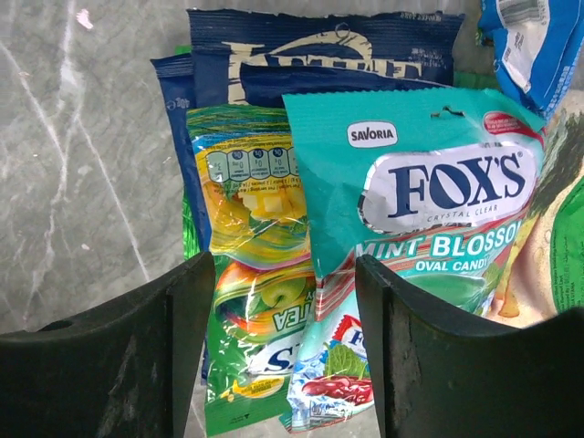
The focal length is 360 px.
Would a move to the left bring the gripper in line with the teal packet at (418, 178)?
No
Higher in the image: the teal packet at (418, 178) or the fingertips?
The teal packet at (418, 178).
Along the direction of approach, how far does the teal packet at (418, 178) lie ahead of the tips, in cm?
Approximately 2.0 centimetres.
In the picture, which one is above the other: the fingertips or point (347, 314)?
The fingertips.
